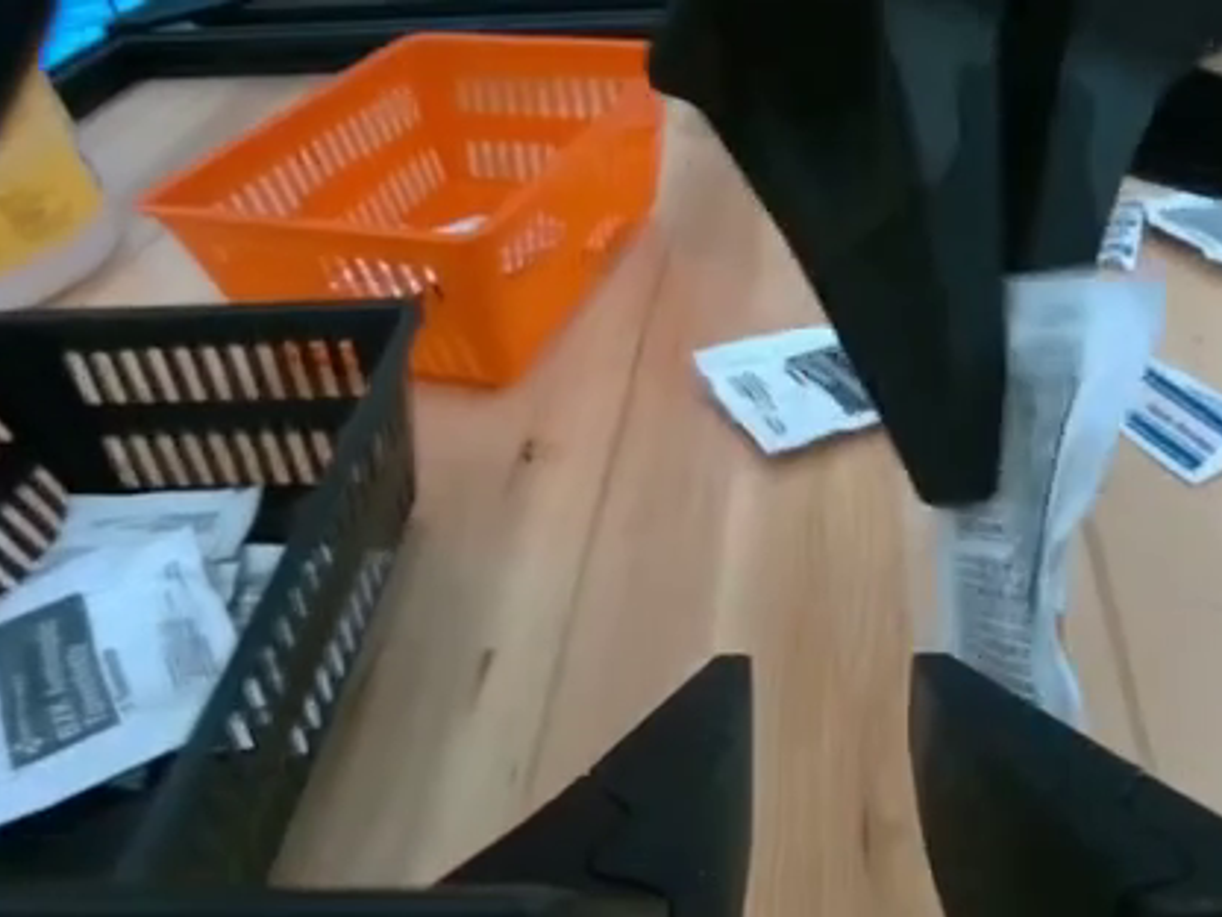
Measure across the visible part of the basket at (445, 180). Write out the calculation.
Actual size ≈ 15.9 cm
Opposite edges: (148, 195), (644, 216)
Size in the image = √((644 − 148)² + (216 − 195)²) = 496 px
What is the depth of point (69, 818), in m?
0.188
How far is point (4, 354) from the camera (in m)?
0.225
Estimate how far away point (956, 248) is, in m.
0.113
